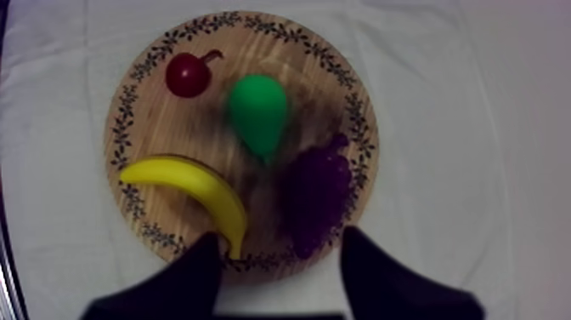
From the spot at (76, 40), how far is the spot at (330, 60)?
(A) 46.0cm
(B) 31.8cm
(B) 31.8cm
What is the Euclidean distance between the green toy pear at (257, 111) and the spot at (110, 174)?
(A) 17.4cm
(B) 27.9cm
(A) 17.4cm
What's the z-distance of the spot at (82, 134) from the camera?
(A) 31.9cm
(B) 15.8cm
(A) 31.9cm
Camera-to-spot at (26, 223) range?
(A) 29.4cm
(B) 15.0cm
(A) 29.4cm
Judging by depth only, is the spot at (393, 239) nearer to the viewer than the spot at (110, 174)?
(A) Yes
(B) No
(B) No
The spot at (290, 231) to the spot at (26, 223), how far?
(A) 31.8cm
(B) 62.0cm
(A) 31.8cm
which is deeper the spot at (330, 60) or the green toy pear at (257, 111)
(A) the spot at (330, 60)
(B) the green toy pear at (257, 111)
(A) the spot at (330, 60)
